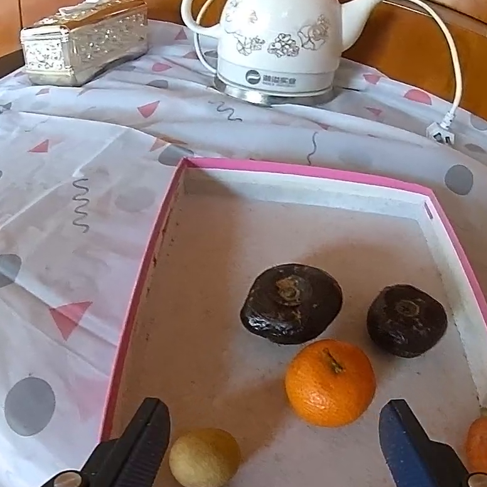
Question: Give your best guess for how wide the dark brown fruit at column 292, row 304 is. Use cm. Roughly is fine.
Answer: 4 centimeters

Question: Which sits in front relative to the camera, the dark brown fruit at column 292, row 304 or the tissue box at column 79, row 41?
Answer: the dark brown fruit

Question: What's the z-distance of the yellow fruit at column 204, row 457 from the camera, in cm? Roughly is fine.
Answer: 13 centimeters

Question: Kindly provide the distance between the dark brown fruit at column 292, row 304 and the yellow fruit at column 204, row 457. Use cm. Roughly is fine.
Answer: 8 centimeters

